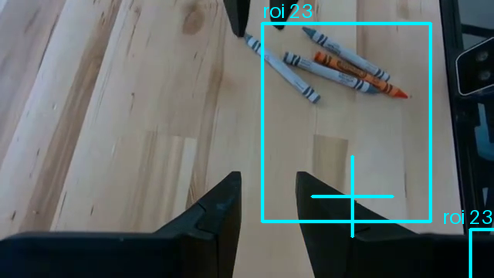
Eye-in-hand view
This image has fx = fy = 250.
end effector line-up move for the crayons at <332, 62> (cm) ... 6.5 right, 4.5 up
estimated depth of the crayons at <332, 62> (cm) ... 22.5
